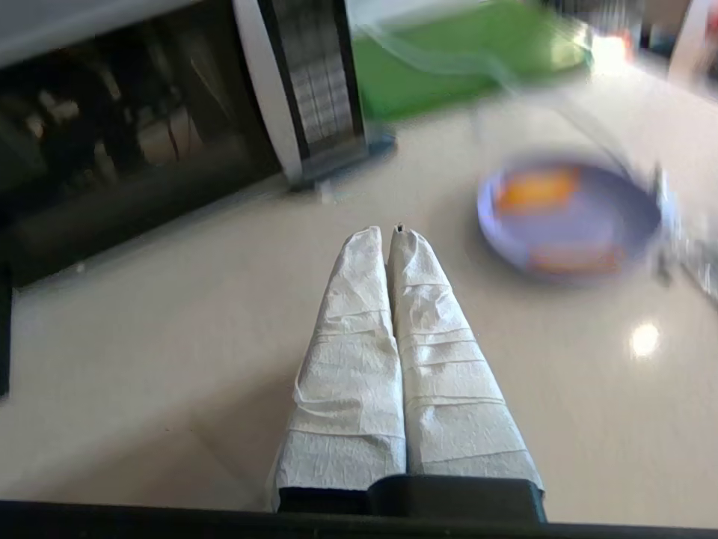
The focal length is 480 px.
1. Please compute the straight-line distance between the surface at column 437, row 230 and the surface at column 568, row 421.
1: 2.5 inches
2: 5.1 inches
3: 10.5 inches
3
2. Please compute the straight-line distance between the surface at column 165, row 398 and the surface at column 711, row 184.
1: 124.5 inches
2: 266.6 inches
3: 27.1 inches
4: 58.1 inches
3
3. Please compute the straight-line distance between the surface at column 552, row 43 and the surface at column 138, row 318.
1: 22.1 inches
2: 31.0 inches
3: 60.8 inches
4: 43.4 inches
2
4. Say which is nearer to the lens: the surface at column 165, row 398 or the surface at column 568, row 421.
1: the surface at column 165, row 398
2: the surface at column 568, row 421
2
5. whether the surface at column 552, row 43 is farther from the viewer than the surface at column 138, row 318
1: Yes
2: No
1
